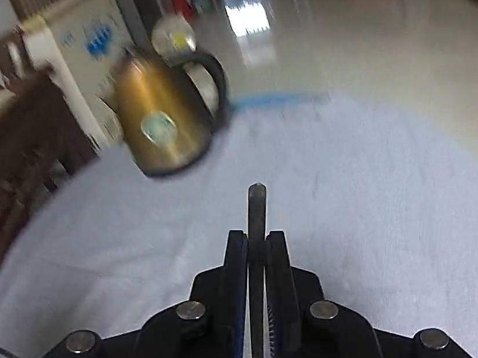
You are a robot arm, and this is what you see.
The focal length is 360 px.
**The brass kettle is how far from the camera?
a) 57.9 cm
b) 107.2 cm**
a

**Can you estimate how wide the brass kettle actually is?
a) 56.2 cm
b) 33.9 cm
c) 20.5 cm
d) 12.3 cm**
c

